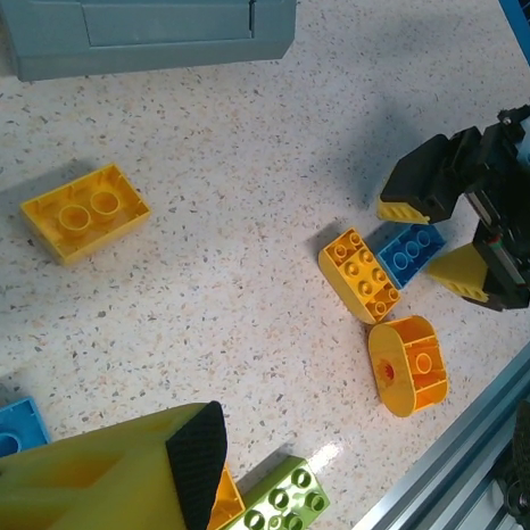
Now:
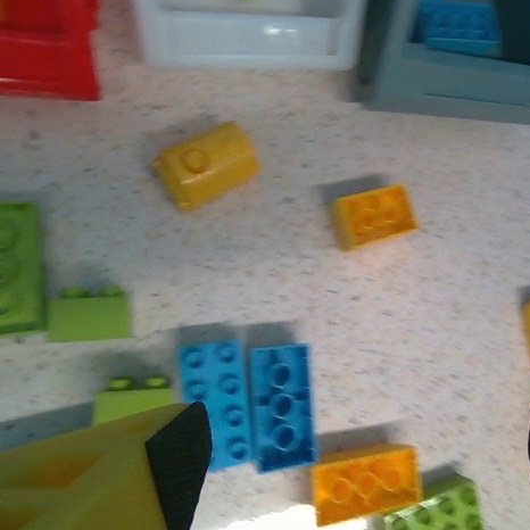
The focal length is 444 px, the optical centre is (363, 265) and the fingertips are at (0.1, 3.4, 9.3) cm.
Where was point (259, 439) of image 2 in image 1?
out of view
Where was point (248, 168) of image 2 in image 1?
out of view
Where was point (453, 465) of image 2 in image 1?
[284, 449]
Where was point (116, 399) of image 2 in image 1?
out of view
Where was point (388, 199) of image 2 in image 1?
[99, 186]
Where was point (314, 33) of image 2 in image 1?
out of view
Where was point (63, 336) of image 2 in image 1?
out of view
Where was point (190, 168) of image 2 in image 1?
out of view
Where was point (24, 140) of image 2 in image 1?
out of view
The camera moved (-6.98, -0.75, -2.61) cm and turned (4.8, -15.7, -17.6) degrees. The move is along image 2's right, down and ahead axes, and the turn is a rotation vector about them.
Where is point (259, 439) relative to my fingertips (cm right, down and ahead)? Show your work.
Match in image 1: out of view, so can't triangulate
Depth ≈ 22.8 cm
Right of the camera = (x − centre x) × depth / focal length = (259 − 363) × 22.8 / 444 = -5.3 cm
Down from the camera = (y − centre y) × depth / focal length = (439 − 265) × 22.8 / 444 = 8.9 cm
Offset = (right, down, depth) − fingertips = (-5.3, 8.9, 22.8) − (0.1, 3.4, 9.3) = (-5.4, 5.5, 13.5) cm
If I closed now, would that point be between the fingertips? no
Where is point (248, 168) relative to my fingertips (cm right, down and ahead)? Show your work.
Match in image 1: out of view, so can't triangulate
Depth ≈ 24.7 cm
Right of the camera = (x − centre x) × depth / focal length = (248 − 363) × 24.7 / 444 = -6.4 cm
Down from the camera = (y − centre y) × depth / focal length = (168 − 265) × 24.7 / 444 = -5.4 cm
Offset = (right, down, depth) − fingertips = (-6.4, -5.4, 24.7) − (0.1, 3.4, 9.3) = (-6.5, -8.8, 15.4) cm
If I closed now, would that point be between the fingertips? no
